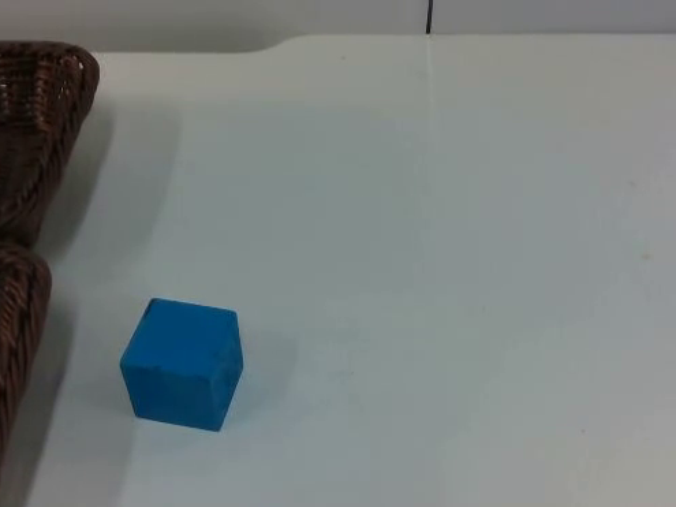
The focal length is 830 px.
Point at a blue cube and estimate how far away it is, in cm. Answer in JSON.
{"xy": [182, 362], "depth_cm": 43.5}
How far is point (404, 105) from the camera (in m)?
0.664
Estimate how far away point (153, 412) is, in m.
0.465
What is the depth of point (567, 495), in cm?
43.9
